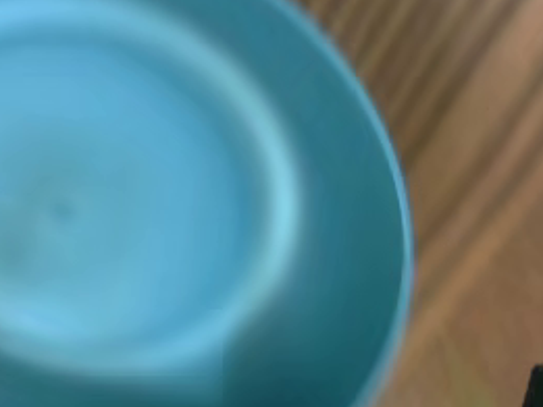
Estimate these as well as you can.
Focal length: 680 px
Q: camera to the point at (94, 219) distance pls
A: 0.215m
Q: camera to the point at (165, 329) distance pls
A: 0.233m
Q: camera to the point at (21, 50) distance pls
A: 0.188m
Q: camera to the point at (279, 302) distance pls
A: 0.221m
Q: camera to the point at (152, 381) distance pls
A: 0.233m
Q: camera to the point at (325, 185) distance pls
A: 0.203m
